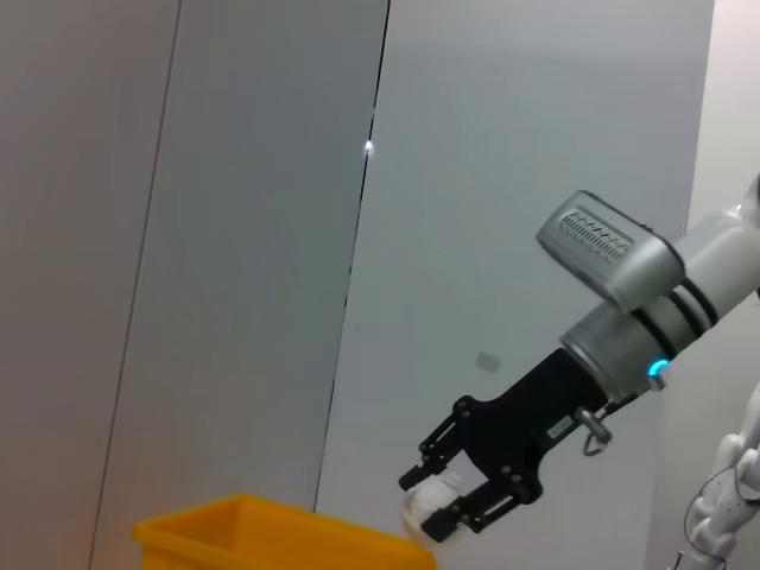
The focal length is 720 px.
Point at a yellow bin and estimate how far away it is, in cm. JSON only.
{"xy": [239, 533], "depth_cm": 62.6}
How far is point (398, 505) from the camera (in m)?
0.906
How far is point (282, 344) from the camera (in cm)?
80.5
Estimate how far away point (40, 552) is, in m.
0.525
